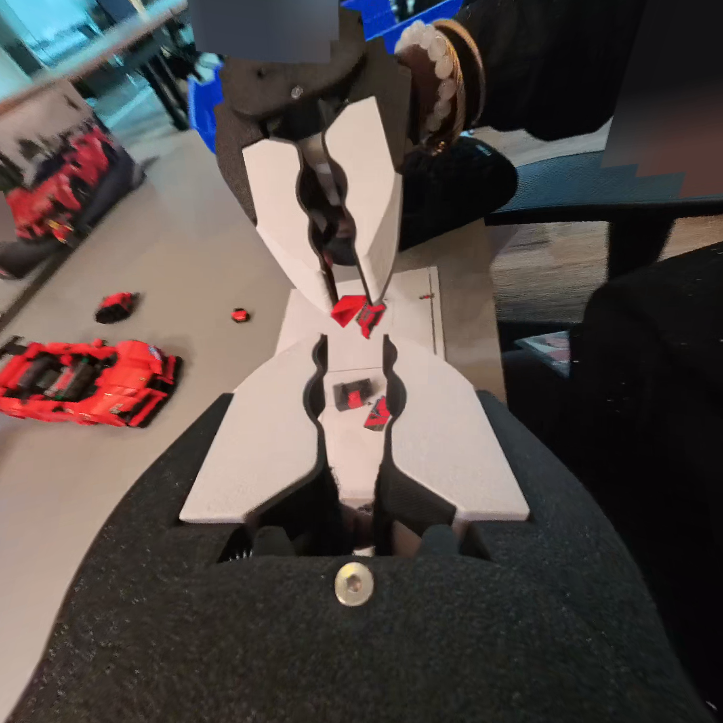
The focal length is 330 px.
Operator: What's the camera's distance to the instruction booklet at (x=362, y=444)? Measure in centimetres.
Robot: 19.2 cm
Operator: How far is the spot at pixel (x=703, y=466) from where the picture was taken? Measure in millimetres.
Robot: 156 mm
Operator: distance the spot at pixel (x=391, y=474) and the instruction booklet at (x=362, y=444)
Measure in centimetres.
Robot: 11.9 cm
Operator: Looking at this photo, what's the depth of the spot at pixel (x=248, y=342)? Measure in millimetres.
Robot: 268 mm
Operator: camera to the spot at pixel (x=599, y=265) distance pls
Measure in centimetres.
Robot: 106.3 cm
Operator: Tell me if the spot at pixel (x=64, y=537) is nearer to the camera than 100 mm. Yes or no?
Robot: no
